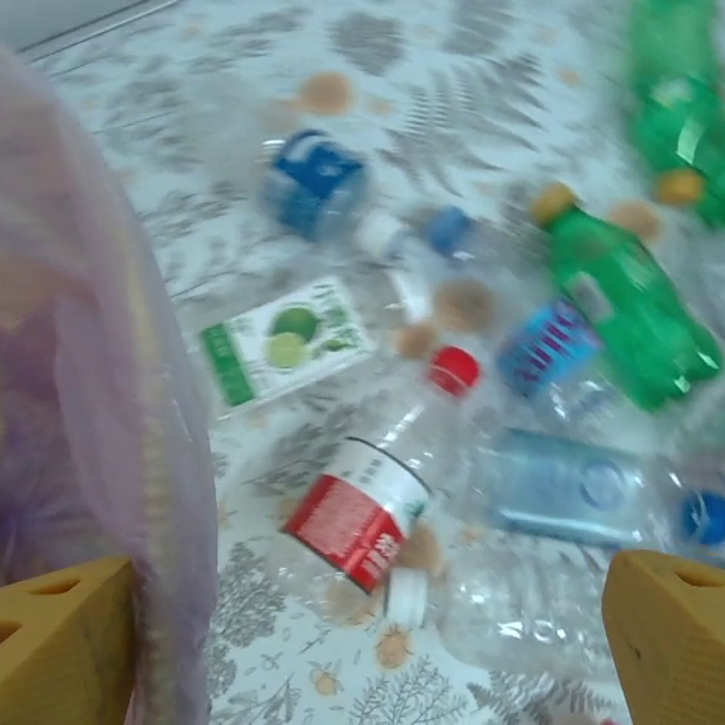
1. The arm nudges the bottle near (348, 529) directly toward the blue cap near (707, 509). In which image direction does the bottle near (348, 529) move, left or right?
right
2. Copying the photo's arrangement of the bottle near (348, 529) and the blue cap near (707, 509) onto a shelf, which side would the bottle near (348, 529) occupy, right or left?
left
